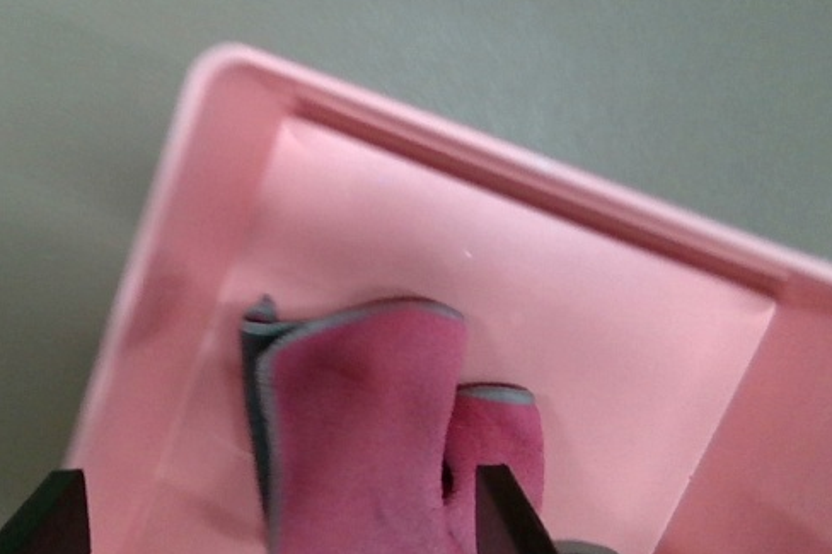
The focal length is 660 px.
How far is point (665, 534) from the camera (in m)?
0.291
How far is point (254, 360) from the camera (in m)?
0.287
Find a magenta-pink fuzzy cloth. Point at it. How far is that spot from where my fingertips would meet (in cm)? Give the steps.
Where the fingertips would meet: pixel (284, 476), depth ≈ 16.4 cm
Magenta-pink fuzzy cloth: pixel (365, 479), depth ≈ 27.4 cm
Forward = object depth - fingertip depth = 27.4 - 16.4 = 11.0 cm
Right of the fingertips ≈ 2.6 cm
Down from the fingertips ≈ 4.2 cm
Straight-line distance = sqrt(forward^2 + right^2 + down^2) = sqrt(11.0^2 + 2.6^2 + 4.2^2) = 12.1 cm
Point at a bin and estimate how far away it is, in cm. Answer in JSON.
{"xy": [529, 253], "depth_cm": 28.2}
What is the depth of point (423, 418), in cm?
27.3
